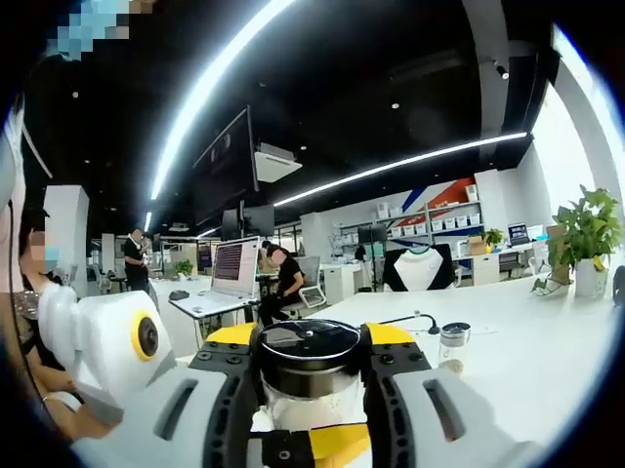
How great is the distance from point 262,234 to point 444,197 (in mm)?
4510

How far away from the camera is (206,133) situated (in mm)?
2521

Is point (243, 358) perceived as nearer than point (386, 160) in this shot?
Yes

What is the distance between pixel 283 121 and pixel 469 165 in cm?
445.1

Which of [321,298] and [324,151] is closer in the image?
[321,298]

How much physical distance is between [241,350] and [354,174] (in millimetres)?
4208

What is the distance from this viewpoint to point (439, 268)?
1039 mm

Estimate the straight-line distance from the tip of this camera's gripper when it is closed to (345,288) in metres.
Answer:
3.53

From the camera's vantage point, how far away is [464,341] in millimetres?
220

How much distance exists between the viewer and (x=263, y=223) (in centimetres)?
211.0

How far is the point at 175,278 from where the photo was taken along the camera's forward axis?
8.394ft

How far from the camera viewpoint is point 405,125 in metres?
2.72

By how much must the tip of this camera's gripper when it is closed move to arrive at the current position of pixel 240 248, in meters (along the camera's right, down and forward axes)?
(-0.303, 0.008, 0.699)

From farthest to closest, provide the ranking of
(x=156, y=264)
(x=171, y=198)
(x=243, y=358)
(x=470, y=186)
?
(x=171, y=198) > (x=470, y=186) > (x=156, y=264) > (x=243, y=358)

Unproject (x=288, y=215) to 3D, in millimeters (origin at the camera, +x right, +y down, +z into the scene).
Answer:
(-652, -510, 6113)

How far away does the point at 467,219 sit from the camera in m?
3.65

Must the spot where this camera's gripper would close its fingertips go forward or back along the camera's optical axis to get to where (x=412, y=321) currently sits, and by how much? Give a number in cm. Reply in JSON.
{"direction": "forward", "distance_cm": 47.6}

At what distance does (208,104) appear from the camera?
202.0cm

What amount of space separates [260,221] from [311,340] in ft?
6.88

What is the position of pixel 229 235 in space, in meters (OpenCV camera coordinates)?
(-0.836, 0.026, 2.026)

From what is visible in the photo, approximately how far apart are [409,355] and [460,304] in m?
0.83

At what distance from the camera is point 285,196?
5121mm

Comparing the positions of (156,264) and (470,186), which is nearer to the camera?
(156,264)

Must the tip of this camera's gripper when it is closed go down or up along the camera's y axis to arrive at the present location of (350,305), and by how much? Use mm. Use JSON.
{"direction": "down", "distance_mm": 305}

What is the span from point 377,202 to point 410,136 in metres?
2.64

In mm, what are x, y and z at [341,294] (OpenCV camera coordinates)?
(535, 1075, 3421)

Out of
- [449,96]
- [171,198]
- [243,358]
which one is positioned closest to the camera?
[243,358]
